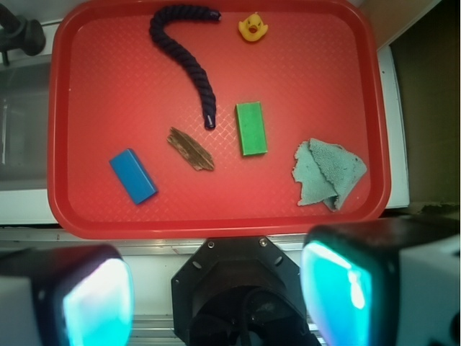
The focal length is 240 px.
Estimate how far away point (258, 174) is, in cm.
29.2
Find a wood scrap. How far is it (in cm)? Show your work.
Position in the image: (191, 150)
Endpoints: (170, 129), (211, 170)
Apparent size = sqrt((211 - 170)^2 + (170 - 129)^2) = 58 px
Physical size ≈ 7.0 cm
Distance from the camera = focal length * physical size / apparent size = 240 * 7.0 / 58 = 29.0 cm
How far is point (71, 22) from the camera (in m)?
0.284
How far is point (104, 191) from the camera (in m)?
0.287
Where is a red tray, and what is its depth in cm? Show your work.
Position in the image: (216, 223)
Endpoints: (49, 119), (385, 119)
Apparent size = 385 - 49 = 336 px
Physical size ≈ 41.3 cm
Distance from the camera = focal length * physical size / apparent size = 240 * 41.3 / 336 = 29.5 cm
